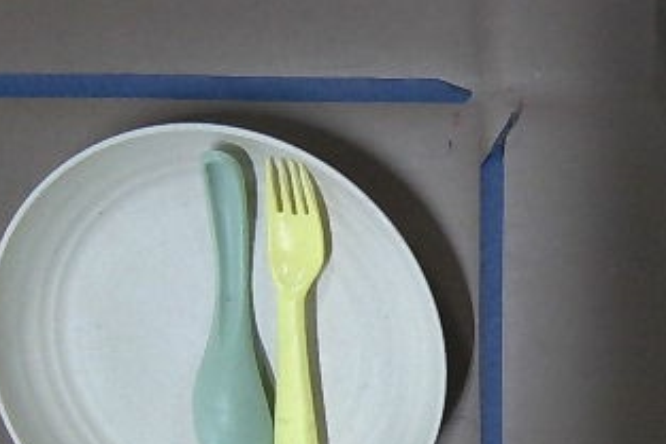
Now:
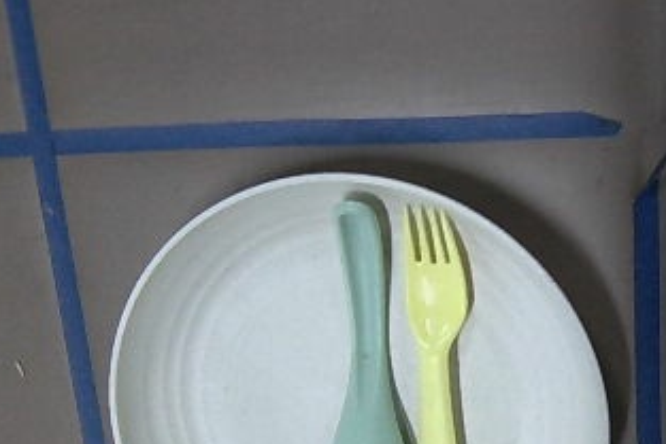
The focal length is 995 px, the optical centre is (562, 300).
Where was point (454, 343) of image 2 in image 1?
[311, 289]
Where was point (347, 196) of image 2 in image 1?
[214, 146]
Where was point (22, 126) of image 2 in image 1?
out of view
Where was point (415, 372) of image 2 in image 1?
[275, 315]
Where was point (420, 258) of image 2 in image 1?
[281, 208]
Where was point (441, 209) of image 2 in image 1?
[301, 162]
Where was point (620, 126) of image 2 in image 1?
[469, 94]
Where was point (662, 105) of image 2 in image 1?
[506, 77]
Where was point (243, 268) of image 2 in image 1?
[117, 210]
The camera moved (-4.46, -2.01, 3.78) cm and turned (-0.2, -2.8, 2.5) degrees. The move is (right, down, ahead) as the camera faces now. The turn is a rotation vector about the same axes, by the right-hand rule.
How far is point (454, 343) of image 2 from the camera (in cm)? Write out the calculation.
Match in image 1: (311, 289)
Lens distortion: small
Corrected for the turn = (311, 289) rotated by (0.2, 2.8, -2.5) degrees = (362, 295)
Shift in x = 362 - 454 = -92 px
Pixels from centre = 362 - 562 = -200 px
Depth = (focal length × move right - pixels from centre × move ahead) / shift = (995 × (-4.46) - (-200) × 3.78) / (-92) = (-4437.7 - (-756)) / (-92) = -3681.7 / (-92) = 40.0 cm
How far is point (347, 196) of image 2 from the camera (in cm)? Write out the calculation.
Match in image 1: (214, 146)
Lens distortion: small
Corrected for the turn = (214, 146) rotated by (0.2, 2.8, -2.5) degrees = (261, 159)
Shift in x = 261 - 347 = -86 px
Pixels from centre = 261 - 562 = -301 px
Depth = (focal length × move right - pixels from centre × move ahead) / shift = (995 × (-4.46) - (-301) × 3.78) / (-86) = (-4437.7 - (-1137.78)) / (-86) = -3299.92 / (-86) = 38.4 cm
